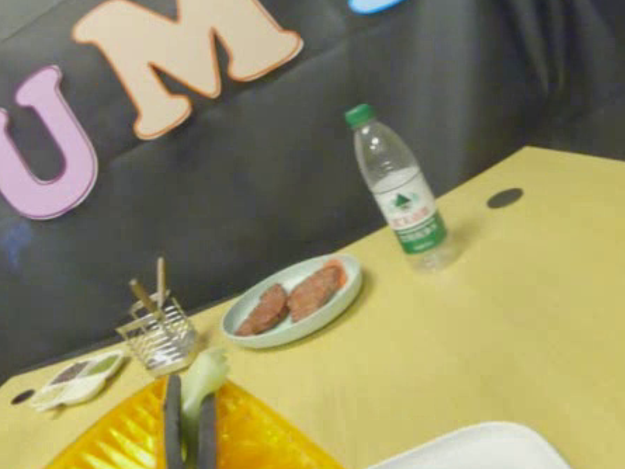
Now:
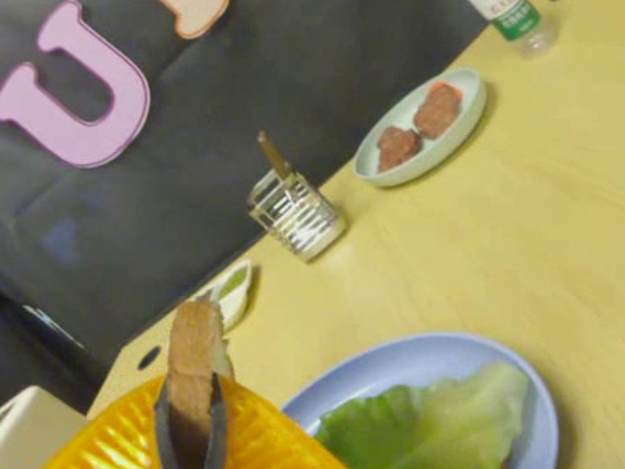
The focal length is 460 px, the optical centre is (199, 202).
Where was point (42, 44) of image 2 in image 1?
[19, 98]
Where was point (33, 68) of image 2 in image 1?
[6, 115]
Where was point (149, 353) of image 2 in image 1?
[24, 392]
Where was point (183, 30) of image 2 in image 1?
[140, 129]
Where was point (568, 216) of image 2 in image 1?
hidden
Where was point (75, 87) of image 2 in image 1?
[36, 145]
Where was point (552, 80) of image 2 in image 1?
[418, 299]
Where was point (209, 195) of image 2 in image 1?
[120, 277]
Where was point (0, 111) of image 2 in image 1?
out of view
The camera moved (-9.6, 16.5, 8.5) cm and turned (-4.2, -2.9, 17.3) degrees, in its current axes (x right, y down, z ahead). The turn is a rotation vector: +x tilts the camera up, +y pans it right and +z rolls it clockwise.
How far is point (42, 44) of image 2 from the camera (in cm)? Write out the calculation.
Match in image 1: (19, 98)
Lens distortion: too large to triangulate
Depth by eye ≈ 87.8 cm
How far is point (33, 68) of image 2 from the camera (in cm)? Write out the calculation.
Match in image 1: (6, 115)
Lens distortion: too large to triangulate
Depth by eye ≈ 90.0 cm
